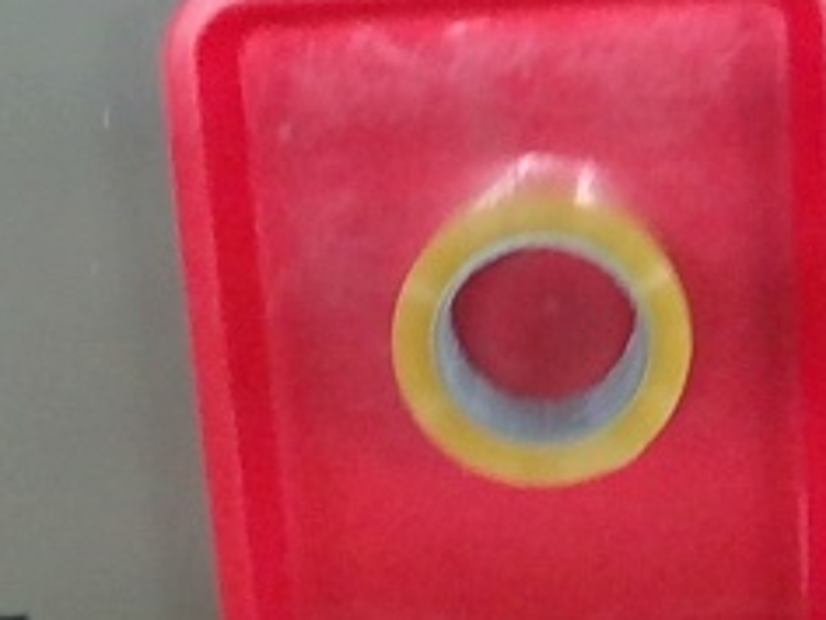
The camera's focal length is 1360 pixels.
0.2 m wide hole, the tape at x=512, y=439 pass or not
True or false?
True
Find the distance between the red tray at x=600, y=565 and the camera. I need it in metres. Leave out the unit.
0.576
